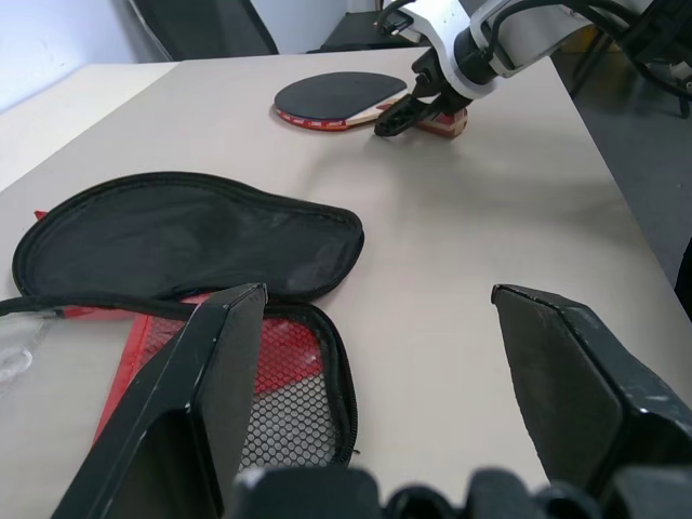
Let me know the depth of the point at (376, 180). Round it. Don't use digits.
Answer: Forty-one centimetres.
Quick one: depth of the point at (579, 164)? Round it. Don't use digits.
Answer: Thirty-nine centimetres.
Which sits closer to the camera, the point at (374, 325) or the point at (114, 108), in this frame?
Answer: The point at (374, 325).
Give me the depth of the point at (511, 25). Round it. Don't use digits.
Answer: Thirty-two centimetres.
